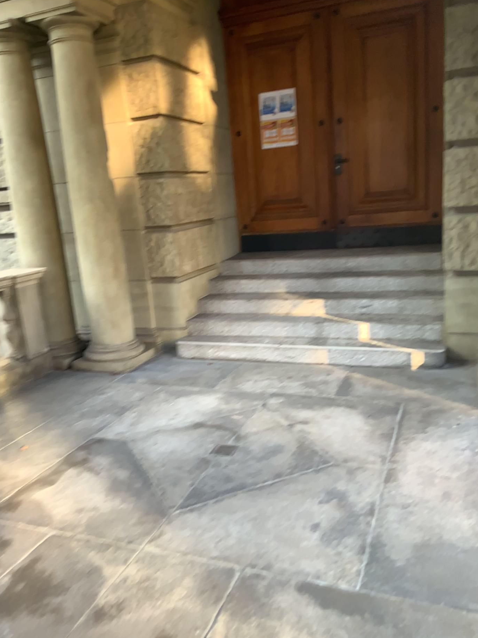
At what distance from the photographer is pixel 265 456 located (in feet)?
10.8

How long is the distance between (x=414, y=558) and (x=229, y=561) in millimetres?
778

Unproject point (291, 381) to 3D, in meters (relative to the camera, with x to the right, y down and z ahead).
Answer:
(0.43, 0.51, 4.50)

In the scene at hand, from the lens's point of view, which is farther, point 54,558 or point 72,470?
point 72,470

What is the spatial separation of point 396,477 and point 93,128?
12.6 feet

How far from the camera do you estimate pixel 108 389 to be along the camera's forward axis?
464 centimetres

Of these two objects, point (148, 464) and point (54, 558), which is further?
point (148, 464)

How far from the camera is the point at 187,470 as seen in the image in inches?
126

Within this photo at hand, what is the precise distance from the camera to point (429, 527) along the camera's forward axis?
2501mm

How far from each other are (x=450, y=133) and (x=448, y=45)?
2.22ft

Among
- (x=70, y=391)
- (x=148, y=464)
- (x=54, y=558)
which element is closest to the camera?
(x=54, y=558)

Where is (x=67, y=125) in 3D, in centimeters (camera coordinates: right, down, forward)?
(-149, -167, 475)

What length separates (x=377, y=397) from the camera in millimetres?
4059

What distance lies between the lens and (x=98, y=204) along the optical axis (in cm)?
498

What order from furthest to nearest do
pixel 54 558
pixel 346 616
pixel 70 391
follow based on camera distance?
pixel 70 391 → pixel 54 558 → pixel 346 616

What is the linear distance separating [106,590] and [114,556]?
8.4 inches

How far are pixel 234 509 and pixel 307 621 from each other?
31.6 inches

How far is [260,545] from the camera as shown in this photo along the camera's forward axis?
2466 mm

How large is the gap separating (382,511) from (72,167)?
3.83 m

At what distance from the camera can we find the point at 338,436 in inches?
137

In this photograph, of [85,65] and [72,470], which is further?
[85,65]

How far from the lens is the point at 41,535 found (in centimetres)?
267

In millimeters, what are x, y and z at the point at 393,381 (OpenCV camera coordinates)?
(1210, 489, 4321)
